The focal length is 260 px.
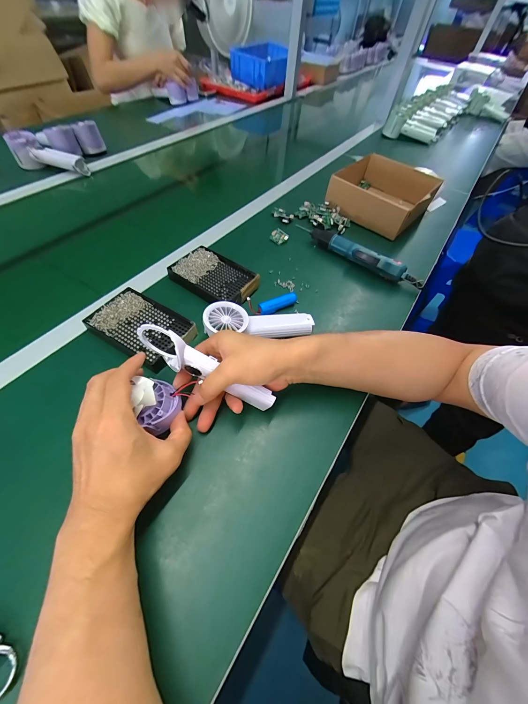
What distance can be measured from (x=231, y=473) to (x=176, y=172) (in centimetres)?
169.2

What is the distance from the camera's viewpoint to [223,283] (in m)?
0.456

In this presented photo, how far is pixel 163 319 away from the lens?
0.405 meters

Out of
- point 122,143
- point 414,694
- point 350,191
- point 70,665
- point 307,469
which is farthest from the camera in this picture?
point 122,143

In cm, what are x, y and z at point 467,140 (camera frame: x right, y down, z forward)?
(95.9, -99.7, 123.4)

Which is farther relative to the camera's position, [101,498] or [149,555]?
[149,555]

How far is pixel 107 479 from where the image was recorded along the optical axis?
0.721 feet

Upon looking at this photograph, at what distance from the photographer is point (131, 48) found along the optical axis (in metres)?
1.002

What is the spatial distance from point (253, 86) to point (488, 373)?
1.494m

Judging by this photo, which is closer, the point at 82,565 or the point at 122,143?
the point at 82,565

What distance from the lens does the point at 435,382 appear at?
1.082 ft

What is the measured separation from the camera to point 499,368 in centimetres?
29.3

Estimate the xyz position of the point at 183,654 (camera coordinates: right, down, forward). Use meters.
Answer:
(-0.065, 0.246, 0.213)

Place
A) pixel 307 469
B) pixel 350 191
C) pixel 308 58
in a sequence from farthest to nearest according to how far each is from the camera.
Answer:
pixel 308 58 → pixel 350 191 → pixel 307 469

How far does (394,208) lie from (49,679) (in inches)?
30.61

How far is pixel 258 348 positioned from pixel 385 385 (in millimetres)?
174

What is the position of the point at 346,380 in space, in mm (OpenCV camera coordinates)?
(101, 35, 323)

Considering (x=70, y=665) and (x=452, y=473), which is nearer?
(x=70, y=665)

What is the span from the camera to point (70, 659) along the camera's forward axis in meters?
0.168

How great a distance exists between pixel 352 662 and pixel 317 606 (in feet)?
0.195

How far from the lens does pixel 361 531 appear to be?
40.6 centimetres

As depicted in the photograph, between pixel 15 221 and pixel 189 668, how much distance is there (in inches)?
38.22

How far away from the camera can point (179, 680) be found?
8.03 inches
